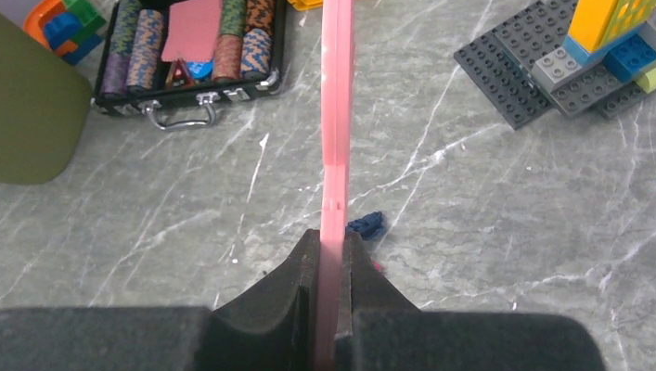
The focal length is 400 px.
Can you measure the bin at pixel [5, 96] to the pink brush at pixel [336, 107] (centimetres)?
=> It comes to 59.5 centimetres.
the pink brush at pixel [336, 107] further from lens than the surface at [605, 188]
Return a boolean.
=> False
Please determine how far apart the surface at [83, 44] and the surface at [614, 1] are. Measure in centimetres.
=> It comes to 75.9 centimetres.
